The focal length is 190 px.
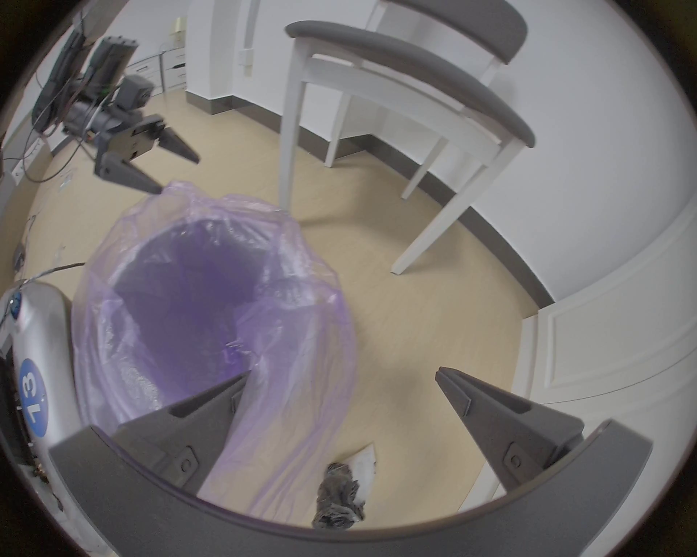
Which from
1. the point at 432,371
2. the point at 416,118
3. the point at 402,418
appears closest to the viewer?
the point at 416,118

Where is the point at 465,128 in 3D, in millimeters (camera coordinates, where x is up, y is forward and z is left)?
(214, 195, -168)

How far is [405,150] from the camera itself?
27.99 inches

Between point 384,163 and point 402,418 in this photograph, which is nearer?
point 402,418

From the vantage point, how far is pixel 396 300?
0.486 m

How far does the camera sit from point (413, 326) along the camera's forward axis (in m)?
0.465

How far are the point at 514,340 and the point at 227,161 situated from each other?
4.202ft

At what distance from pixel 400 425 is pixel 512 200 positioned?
855 millimetres

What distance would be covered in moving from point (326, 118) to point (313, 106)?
0.079 m

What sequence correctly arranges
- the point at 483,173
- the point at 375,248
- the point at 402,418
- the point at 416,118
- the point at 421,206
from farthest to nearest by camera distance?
1. the point at 421,206
2. the point at 375,248
3. the point at 402,418
4. the point at 483,173
5. the point at 416,118

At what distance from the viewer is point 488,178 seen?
0.239m

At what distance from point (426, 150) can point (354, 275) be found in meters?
0.638

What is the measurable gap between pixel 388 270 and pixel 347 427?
399 millimetres

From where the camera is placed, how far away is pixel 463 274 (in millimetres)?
614

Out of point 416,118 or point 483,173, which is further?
point 483,173

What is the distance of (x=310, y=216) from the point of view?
20.92 inches

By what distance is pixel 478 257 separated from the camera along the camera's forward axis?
2.278 feet

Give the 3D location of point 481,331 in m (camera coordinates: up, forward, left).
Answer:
(-0.174, 0.525, -0.437)

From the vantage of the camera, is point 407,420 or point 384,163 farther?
point 384,163

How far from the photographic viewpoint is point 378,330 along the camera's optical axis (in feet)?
1.424

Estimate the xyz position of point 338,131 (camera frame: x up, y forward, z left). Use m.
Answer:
(0.505, 0.543, 0.033)

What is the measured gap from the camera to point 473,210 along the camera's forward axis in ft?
2.290

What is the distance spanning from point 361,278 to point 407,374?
0.262 m
